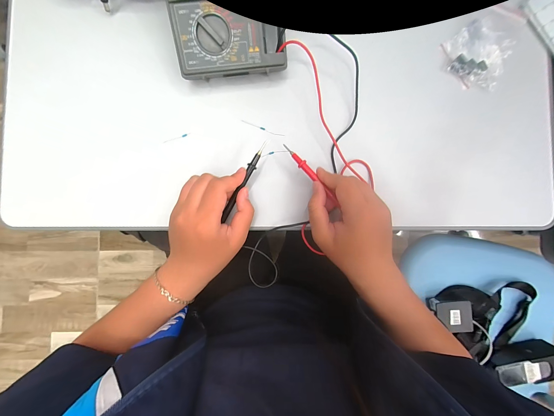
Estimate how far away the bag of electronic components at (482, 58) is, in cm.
29.5
